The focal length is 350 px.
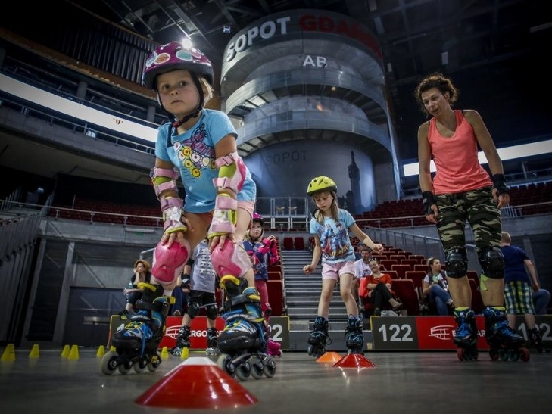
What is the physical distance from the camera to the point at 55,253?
44.8 feet

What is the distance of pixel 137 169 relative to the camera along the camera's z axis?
20.8m

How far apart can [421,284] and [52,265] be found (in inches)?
515

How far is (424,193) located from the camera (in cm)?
315

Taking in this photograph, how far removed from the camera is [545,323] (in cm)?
611

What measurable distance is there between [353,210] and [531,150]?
17.9 metres

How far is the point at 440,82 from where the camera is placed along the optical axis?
10.6 feet

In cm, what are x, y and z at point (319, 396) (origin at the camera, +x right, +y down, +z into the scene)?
(15, 65, 119)

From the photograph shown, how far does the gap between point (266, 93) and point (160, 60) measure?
1758 cm

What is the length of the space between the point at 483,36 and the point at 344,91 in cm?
1206

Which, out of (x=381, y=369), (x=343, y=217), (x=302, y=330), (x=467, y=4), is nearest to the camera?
(x=381, y=369)

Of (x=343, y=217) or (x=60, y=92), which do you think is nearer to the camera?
(x=343, y=217)

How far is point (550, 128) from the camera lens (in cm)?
2688

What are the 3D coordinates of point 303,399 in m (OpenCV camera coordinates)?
(0.09, 0.63, 1.14)

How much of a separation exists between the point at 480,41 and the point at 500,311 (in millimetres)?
27788

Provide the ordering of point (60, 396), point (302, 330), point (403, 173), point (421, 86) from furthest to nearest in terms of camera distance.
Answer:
point (403, 173), point (302, 330), point (421, 86), point (60, 396)

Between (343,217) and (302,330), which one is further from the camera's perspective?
(302,330)

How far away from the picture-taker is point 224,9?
20.9 meters

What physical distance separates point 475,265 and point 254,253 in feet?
36.5

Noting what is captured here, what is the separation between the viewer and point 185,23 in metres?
22.1

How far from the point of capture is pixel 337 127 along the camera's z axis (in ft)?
58.8

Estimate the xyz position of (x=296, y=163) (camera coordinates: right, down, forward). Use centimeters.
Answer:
(111, -236, 1873)

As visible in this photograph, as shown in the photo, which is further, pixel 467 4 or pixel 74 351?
pixel 467 4
